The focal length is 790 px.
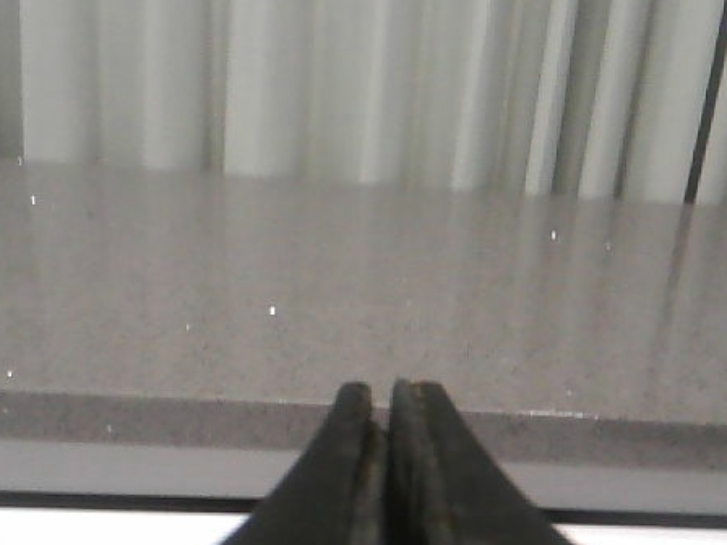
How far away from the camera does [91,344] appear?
2.026 ft

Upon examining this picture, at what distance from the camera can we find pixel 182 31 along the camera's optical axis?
3.691ft

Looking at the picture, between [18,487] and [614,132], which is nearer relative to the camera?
[18,487]

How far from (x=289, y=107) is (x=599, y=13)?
18.06 inches

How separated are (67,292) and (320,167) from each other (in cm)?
56.0

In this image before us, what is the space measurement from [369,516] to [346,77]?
110.0cm

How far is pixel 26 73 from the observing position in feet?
3.715

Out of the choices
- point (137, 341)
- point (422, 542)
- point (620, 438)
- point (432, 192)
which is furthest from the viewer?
point (432, 192)

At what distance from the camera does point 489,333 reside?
0.677m

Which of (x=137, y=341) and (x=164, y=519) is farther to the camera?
(x=137, y=341)

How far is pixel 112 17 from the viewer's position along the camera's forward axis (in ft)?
3.711

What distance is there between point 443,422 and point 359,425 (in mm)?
12

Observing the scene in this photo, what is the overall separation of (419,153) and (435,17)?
196 millimetres

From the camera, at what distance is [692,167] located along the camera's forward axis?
1166 mm

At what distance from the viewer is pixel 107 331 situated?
25.22 inches

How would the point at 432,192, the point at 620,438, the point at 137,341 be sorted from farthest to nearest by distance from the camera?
the point at 432,192 → the point at 137,341 → the point at 620,438

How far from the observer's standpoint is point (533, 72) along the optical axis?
1.128 m

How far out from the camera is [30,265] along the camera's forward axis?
0.769 m

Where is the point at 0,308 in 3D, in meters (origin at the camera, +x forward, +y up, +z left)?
(0.673, -0.030, 0.298)

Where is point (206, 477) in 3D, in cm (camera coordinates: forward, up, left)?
(57.9, -14.7, 11.2)

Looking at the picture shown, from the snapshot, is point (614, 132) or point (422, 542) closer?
point (422, 542)

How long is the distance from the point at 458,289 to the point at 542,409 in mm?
232

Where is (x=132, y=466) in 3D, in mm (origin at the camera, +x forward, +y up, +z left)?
(575, -137, 163)
